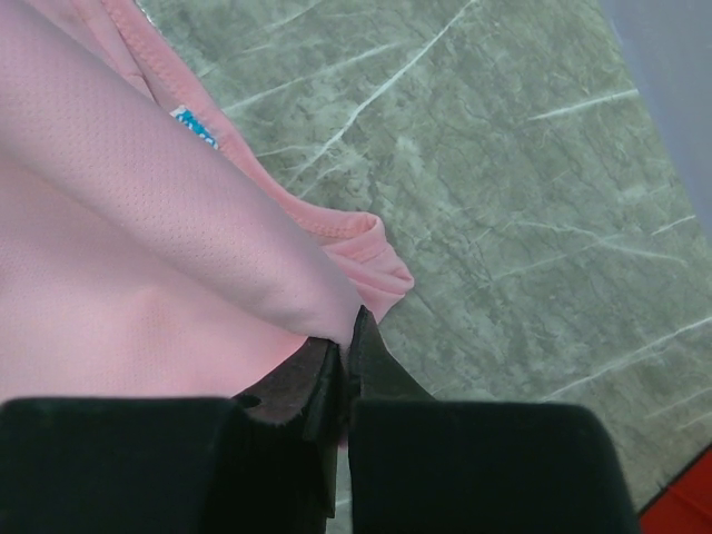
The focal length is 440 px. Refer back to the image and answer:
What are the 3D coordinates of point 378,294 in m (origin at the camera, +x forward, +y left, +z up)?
(0.206, -0.007, -0.014)

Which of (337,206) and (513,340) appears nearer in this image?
(337,206)

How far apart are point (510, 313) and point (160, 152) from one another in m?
0.183

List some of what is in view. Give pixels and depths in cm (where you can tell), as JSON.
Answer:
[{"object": "red bin", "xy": [681, 514], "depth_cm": 25.0}, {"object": "small blue-printed label", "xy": [196, 127]}, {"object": "light pink t-shirt", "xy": [134, 245]}, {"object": "neckband", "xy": [334, 228], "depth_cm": 20.4}]

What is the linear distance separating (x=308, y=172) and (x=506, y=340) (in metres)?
0.136

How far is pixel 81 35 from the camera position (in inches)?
6.70

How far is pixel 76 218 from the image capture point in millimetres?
155

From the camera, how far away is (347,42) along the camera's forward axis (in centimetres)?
19.8

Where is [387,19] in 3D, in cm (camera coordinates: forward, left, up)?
(20.1, -1.1, 11.3)

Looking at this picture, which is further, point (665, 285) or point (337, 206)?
point (665, 285)

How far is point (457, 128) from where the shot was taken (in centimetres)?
21.4

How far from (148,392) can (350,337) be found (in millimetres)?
104

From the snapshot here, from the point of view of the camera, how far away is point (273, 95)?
0.636 feet

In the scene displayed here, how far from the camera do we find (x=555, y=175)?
229mm

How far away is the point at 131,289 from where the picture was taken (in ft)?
0.538

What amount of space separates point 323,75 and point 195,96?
0.057 meters

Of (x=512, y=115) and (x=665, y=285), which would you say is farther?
(x=665, y=285)

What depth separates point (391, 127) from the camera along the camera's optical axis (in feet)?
0.679
